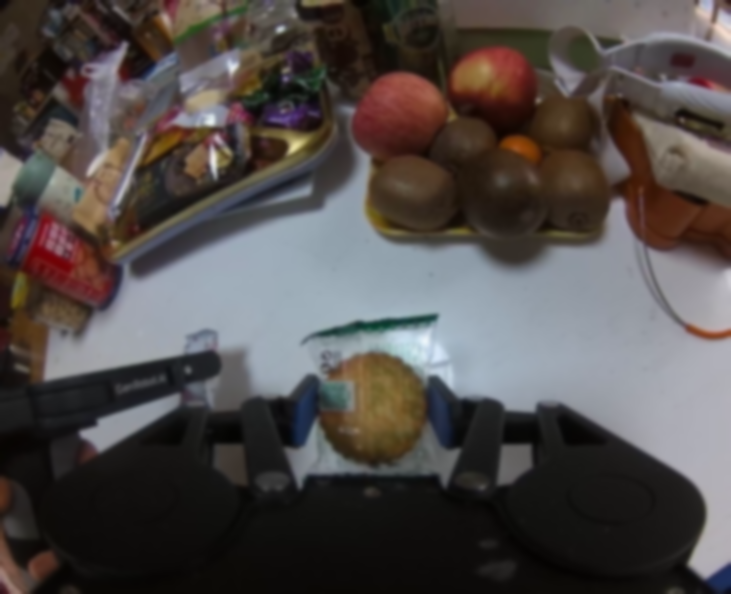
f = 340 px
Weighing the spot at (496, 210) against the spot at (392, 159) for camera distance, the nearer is the spot at (496, 210).
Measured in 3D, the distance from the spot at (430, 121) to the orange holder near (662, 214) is 18.7 centimeters.
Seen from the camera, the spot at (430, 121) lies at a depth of 22.3 centimeters.
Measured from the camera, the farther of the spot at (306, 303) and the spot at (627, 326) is the spot at (306, 303).
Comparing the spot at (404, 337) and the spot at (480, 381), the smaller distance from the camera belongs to the spot at (404, 337).
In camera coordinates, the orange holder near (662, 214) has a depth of 17.5 centimeters.
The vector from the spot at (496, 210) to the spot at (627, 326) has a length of 12.9 centimeters.
